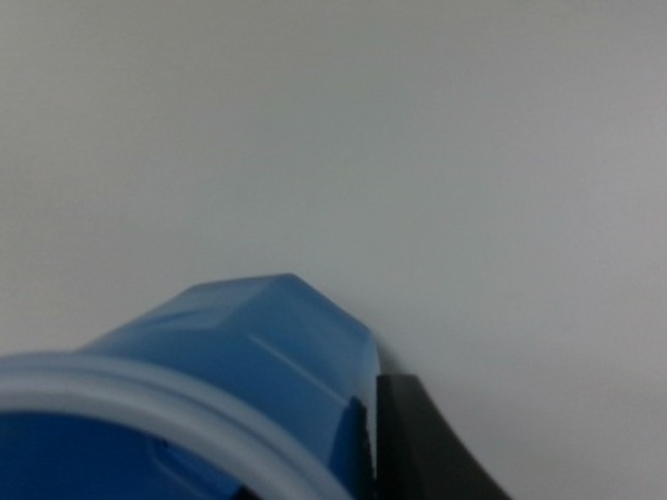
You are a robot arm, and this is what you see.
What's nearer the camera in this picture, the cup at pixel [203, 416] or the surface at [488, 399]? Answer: cup at pixel [203, 416]
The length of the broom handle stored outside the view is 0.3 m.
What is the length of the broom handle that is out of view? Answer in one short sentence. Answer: The broom handle is 0.3 m long.
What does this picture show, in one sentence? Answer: A blue cup-like object with a rounded rim is seen close up against a pale grey-white surface, with a dark shape beside it at the bottom edge.
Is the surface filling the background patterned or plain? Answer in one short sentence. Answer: The background surface is plain.
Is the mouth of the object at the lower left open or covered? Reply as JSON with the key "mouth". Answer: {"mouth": "open"}
